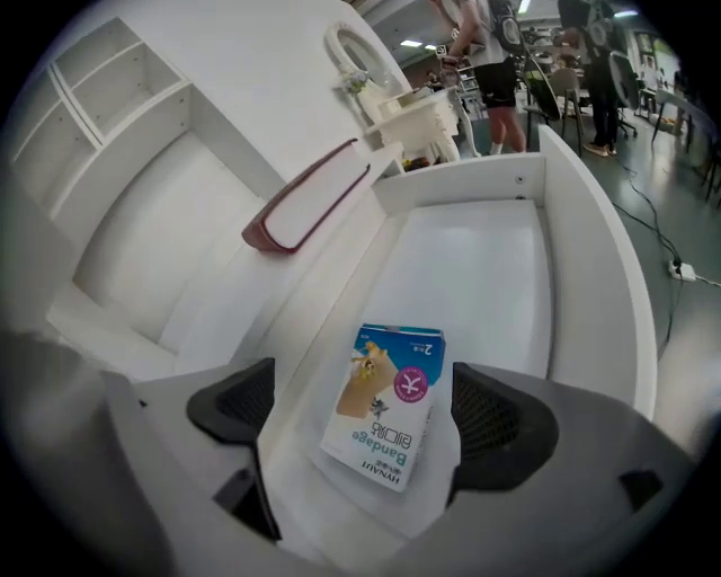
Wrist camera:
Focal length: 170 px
Work out how far the point at (247, 330) is from the camera's viewpoint. A rough figure will do. The camera is 136 mm from the point at (247, 330).
Find a small bandage box and give the pixel. (388, 400)
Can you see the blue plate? Nope.
